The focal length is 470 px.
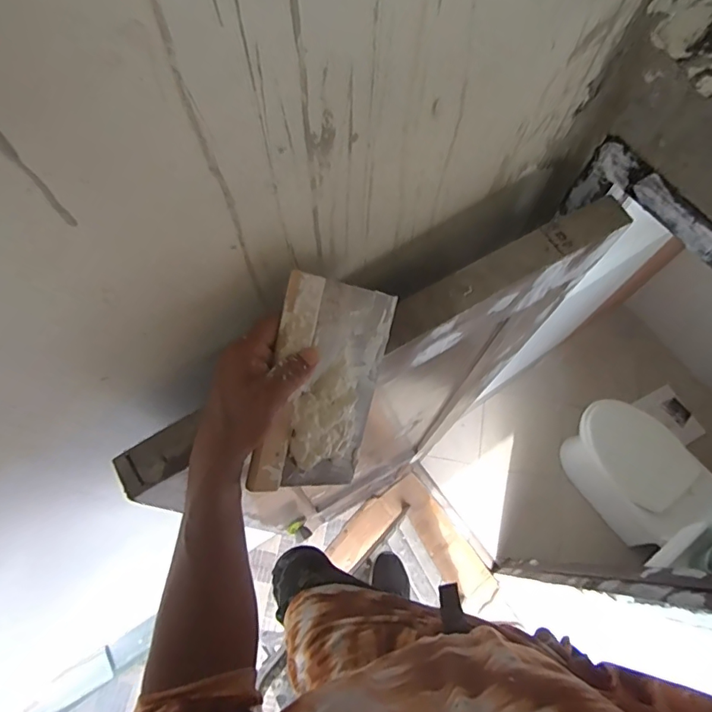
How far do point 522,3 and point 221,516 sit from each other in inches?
18.14

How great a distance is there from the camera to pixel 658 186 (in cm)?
51.8

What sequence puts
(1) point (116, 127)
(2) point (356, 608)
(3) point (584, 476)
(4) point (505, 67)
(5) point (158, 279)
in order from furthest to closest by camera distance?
(3) point (584, 476) → (2) point (356, 608) → (4) point (505, 67) → (5) point (158, 279) → (1) point (116, 127)

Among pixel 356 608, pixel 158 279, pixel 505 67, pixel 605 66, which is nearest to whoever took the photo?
pixel 158 279

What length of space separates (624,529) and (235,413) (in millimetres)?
2620

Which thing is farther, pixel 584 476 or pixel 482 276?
pixel 584 476

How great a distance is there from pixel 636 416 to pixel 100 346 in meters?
2.708

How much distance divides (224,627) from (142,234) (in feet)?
1.123

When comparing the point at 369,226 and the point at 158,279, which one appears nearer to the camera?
the point at 158,279

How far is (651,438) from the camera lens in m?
2.379

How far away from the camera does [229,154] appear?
29.3cm

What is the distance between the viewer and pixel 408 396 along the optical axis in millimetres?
1624

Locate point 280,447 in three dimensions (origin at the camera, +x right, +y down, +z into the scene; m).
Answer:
(-0.067, 0.082, 0.419)

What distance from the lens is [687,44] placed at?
1.181 ft

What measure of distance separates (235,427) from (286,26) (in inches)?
10.51

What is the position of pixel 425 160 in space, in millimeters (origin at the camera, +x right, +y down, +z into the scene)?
(65, -181, 436)

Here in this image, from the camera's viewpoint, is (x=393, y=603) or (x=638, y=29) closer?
(x=638, y=29)

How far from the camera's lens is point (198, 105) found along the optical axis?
25.5cm

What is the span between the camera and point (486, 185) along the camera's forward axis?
21.50 inches

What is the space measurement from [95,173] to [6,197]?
0.043m

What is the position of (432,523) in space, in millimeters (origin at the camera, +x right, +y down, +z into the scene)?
(425, 935, 2617)

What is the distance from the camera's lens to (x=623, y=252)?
63.41 inches

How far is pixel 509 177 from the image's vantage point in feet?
1.851
